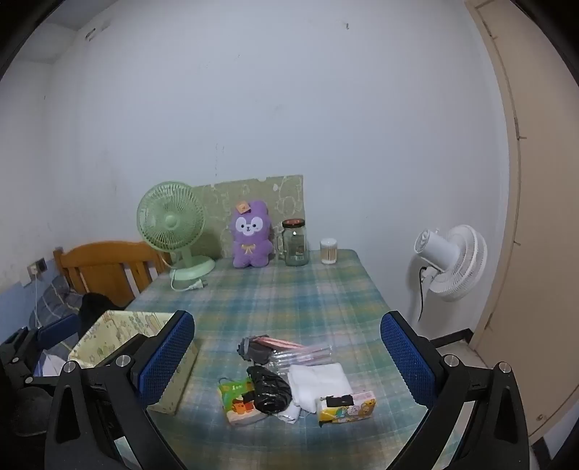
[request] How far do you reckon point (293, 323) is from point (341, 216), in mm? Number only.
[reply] 461
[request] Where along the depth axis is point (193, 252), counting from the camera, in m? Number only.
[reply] 0.828
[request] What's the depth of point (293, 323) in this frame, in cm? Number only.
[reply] 44.7
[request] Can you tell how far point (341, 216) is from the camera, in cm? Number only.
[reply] 77.3
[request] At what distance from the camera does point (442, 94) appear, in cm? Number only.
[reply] 57.8
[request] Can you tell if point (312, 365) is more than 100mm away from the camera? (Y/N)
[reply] Y
